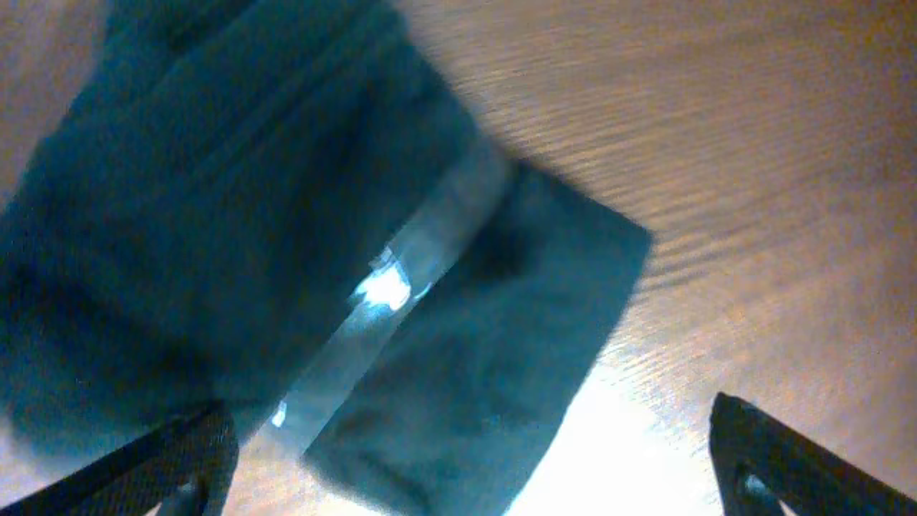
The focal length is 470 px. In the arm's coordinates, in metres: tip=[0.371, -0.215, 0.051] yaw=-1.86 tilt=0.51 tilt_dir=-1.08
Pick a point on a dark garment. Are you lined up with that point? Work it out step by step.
Dark garment: pixel (265, 131)
Where the gripper would land: (387, 351)
Error right in the image: about -0.035 m
Error up in the image: about 0.067 m
Image right, in the arm's axes = (cos(yaw), sin(yaw)) = (cos(-1.86), sin(-1.86)) = (-0.285, -0.958)
Image up, in the arm's axes = (-sin(yaw), cos(yaw)) = (0.958, -0.285)
Move = error right * image right + error up * image up = -0.035 * (-0.285, -0.958) + 0.067 * (0.958, -0.285) = (0.074, 0.014) m
New position = tip + move = (0.371, -0.215) + (0.074, 0.014) = (0.445, -0.201) m
Length of the move = sqrt(0.074^2 + 0.014^2) = 0.075 m
Lined up (within 0.02 m)? 0.075 >= 0.02, so no
